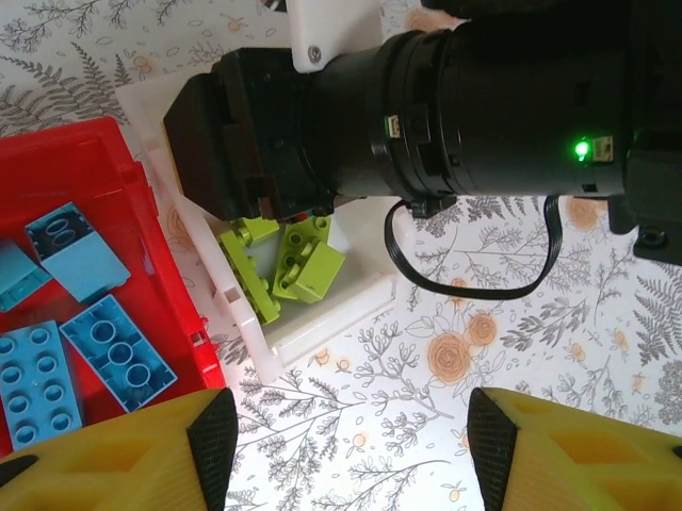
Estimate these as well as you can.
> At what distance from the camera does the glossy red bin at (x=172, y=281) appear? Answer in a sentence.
The glossy red bin at (x=172, y=281) is at a depth of 20 centimetres.
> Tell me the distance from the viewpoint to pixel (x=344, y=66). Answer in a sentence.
Pixel (x=344, y=66) appears at a camera distance of 15 centimetres.
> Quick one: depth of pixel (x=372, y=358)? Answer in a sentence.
Seen from the camera, pixel (x=372, y=358) lies at a depth of 31 centimetres.
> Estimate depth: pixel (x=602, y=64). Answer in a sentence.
The camera sees pixel (x=602, y=64) at a depth of 9 centimetres.
